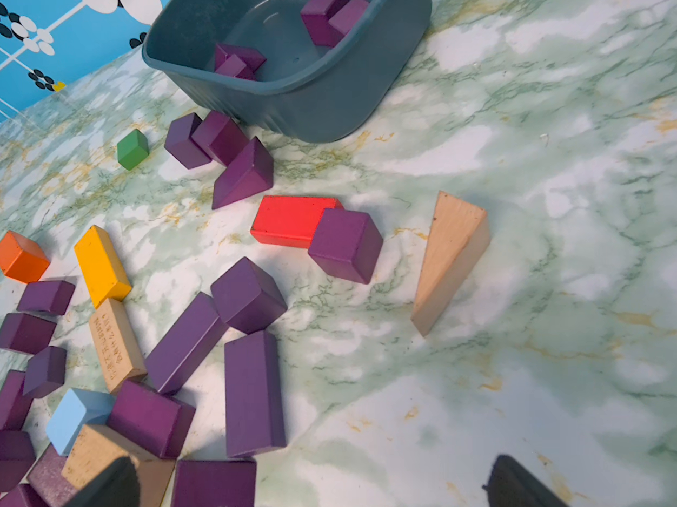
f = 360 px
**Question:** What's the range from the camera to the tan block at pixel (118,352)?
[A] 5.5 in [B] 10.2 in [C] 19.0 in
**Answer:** B

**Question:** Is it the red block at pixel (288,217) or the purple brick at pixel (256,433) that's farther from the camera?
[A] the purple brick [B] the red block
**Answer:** B

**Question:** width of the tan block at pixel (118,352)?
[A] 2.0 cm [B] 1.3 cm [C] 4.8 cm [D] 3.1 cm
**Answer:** D

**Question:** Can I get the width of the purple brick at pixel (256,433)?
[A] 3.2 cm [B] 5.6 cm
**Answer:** A

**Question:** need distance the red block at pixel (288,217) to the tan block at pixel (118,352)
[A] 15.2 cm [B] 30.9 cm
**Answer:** A

